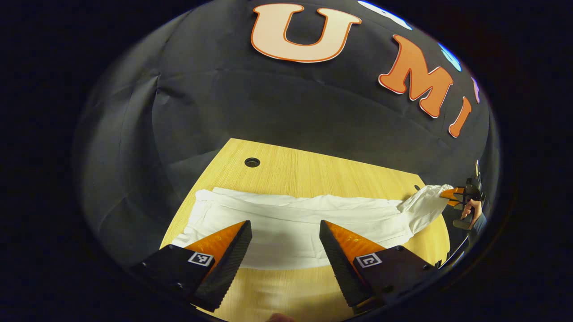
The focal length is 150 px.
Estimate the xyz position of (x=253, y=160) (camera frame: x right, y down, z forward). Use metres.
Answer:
(-0.127, -0.014, 0.546)

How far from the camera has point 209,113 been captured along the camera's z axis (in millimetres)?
489

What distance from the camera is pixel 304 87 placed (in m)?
0.416

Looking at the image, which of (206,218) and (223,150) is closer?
(206,218)

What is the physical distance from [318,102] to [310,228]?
0.453m

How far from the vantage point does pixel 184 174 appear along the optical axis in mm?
534

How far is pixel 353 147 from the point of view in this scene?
1.904 feet

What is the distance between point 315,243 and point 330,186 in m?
0.252

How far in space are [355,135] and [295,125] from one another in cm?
25.3

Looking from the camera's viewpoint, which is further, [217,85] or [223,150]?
[223,150]

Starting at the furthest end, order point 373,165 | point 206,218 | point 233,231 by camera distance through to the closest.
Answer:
point 373,165
point 206,218
point 233,231

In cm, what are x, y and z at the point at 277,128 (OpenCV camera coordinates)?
(-3.4, -16.3, 55.4)

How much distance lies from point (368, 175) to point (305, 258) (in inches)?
19.53

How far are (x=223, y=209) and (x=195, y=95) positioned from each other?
47.6cm

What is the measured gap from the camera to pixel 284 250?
10.73 inches

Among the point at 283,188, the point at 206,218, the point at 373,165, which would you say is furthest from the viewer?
the point at 373,165

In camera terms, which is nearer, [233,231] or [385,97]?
[233,231]

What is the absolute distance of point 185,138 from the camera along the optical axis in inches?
19.43

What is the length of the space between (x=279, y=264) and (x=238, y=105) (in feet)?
1.920

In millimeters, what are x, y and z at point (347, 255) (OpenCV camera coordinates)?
(43, 73, 75)

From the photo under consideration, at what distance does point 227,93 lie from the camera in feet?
1.449

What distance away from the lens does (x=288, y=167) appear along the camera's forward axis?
54.6 cm

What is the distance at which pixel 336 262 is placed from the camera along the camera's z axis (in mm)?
80
